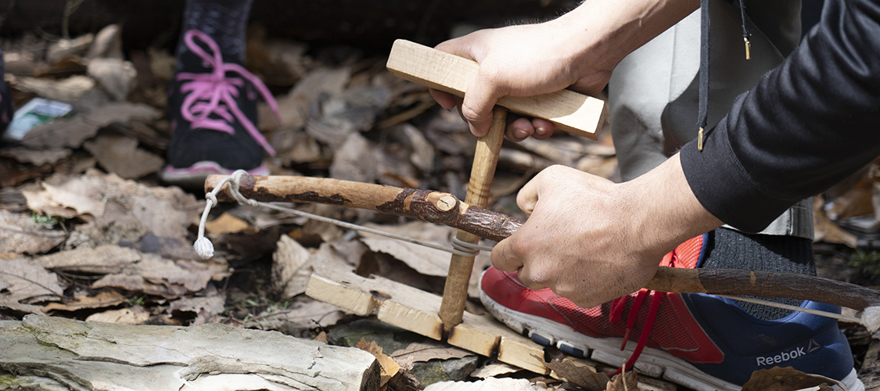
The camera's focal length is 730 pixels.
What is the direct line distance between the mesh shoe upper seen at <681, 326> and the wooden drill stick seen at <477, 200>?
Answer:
roughly 6.9 in
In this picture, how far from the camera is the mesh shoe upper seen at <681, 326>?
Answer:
roughly 21.3 in
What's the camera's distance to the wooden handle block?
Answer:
roughly 21.1 in
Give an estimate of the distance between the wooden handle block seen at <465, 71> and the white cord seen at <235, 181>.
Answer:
roughly 7.6 in
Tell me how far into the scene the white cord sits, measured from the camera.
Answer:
roughly 21.9 in
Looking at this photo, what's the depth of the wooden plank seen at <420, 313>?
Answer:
roughly 22.3 in
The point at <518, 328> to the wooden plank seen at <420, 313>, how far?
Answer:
roughly 3.2 in
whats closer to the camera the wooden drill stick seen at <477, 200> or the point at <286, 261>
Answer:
the wooden drill stick seen at <477, 200>
